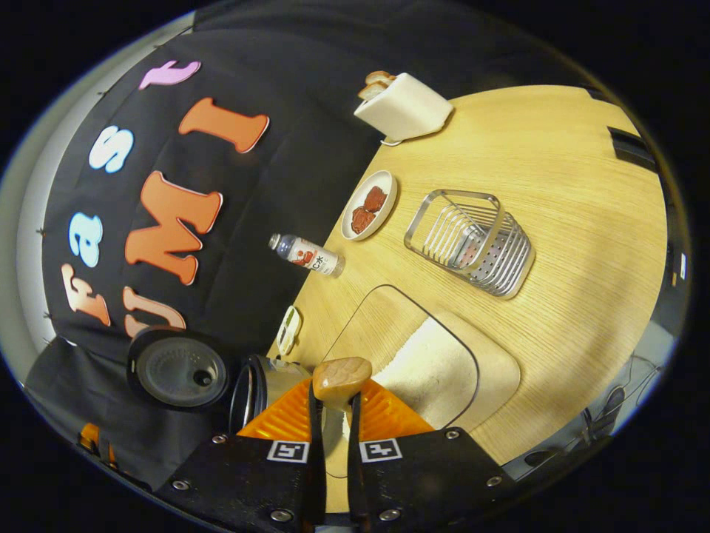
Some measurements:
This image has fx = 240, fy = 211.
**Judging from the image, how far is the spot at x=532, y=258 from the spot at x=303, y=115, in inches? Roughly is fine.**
Approx. 30 in

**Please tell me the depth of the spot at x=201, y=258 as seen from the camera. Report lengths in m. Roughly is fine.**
Approx. 0.68 m

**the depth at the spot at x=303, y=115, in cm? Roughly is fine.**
Approx. 60 cm

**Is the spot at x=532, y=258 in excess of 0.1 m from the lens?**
Yep

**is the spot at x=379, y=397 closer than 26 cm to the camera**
Yep

